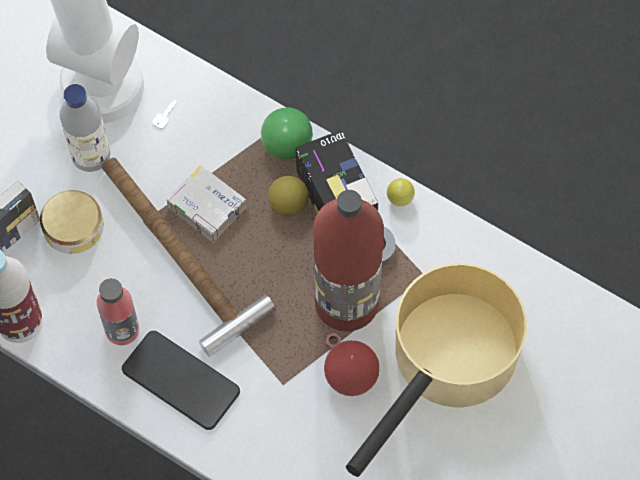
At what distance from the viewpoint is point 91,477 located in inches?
122.54

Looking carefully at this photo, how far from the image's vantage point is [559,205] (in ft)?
10.951

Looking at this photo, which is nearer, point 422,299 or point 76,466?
point 422,299

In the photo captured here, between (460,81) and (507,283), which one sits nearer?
(507,283)

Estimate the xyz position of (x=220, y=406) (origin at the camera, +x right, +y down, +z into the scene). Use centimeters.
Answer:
(-13.2, 22.0, 228.2)

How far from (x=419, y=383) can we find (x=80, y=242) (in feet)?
1.683

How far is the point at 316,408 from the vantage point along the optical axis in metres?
2.289

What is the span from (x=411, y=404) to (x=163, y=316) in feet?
1.245

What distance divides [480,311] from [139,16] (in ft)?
4.690

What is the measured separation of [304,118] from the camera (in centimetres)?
240.3

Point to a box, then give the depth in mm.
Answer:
[206,203], 2384 mm

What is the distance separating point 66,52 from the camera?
235.1 centimetres

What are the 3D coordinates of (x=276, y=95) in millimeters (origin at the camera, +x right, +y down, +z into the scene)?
(-87, -288, 3444)

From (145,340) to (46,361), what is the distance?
0.445ft

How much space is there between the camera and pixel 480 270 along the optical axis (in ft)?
7.463

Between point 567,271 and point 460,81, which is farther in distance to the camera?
point 460,81

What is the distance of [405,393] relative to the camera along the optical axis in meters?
2.191

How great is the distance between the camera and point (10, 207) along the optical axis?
231.9 cm

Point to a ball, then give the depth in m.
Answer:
(288, 196), 2.360 m
